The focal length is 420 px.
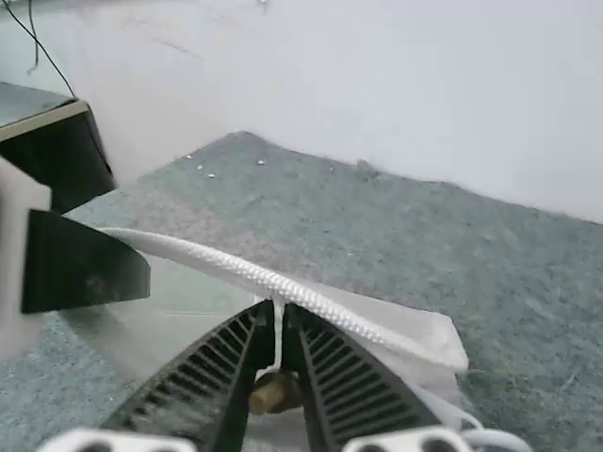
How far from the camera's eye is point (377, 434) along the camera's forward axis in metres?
0.079

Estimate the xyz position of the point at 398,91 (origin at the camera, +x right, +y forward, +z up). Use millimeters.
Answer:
(84, 408, 129)

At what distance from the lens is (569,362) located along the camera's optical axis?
24.4 cm

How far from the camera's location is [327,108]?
48.2 centimetres

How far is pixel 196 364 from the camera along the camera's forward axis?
0.098 metres

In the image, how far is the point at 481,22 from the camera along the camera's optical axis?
0.327 m

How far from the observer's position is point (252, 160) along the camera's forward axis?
51.2 cm

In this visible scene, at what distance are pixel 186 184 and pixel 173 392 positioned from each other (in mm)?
423

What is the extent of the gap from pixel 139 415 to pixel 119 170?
3.651ft

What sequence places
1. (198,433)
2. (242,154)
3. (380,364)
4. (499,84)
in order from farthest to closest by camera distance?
(242,154) > (499,84) > (380,364) > (198,433)

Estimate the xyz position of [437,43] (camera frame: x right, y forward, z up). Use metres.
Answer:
(0.107, 0.359, 0.154)

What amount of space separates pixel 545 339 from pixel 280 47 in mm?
398

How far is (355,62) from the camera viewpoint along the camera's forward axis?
0.426 m

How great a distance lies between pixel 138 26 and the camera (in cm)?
67.8

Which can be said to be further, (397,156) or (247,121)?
(247,121)

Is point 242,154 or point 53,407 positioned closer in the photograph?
point 53,407

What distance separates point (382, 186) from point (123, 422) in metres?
0.368
